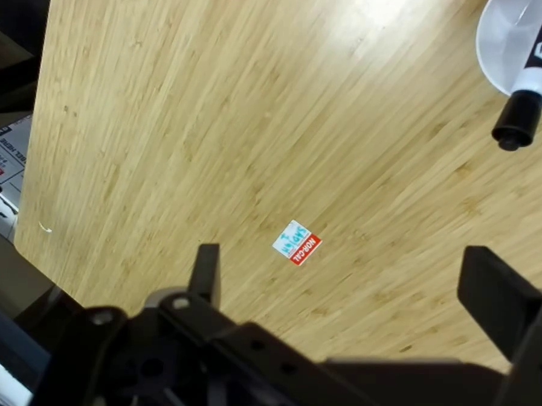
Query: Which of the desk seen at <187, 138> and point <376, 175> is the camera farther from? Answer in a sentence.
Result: From the camera's viewpoint, the farther of the desk seen at <187, 138> and point <376, 175> is the desk seen at <187, 138>.
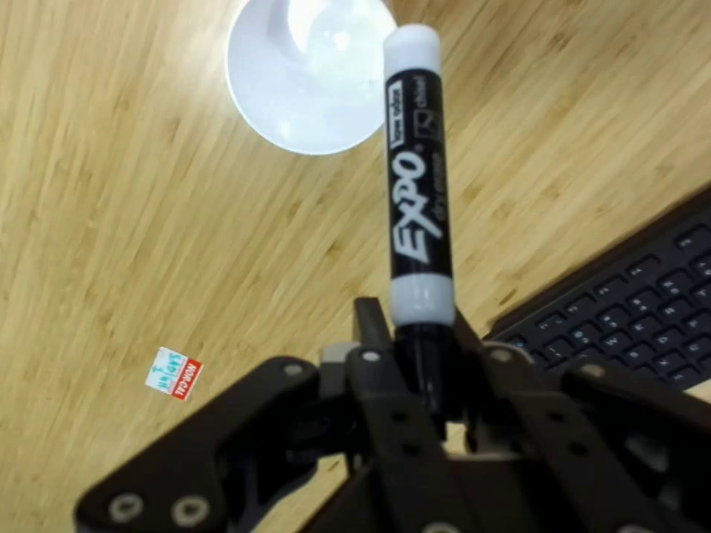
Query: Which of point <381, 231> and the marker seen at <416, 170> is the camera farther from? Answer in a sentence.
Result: From the camera's viewpoint, the farther of point <381, 231> and the marker seen at <416, 170> is point <381, 231>.
